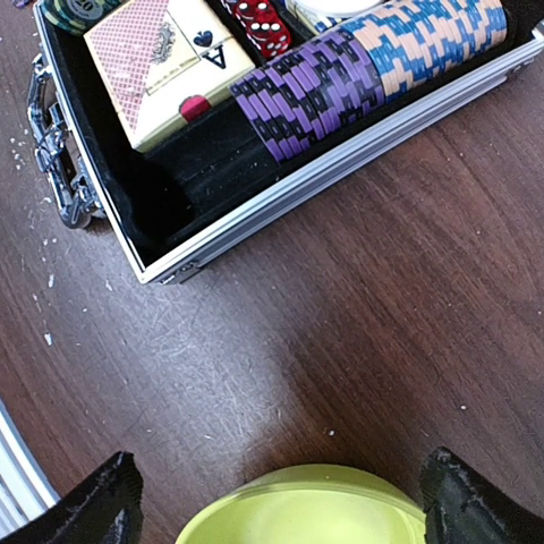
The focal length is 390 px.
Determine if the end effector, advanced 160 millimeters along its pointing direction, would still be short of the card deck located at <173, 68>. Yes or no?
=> no
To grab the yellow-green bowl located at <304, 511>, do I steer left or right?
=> right
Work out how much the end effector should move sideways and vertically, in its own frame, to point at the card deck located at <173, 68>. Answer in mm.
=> 48 millimeters to the left; 109 millimeters up
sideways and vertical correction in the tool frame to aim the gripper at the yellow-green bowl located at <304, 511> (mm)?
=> 12 millimeters to the right; 80 millimeters down
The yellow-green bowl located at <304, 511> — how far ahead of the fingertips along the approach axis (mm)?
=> 35 millimeters
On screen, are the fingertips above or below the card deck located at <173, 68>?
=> below
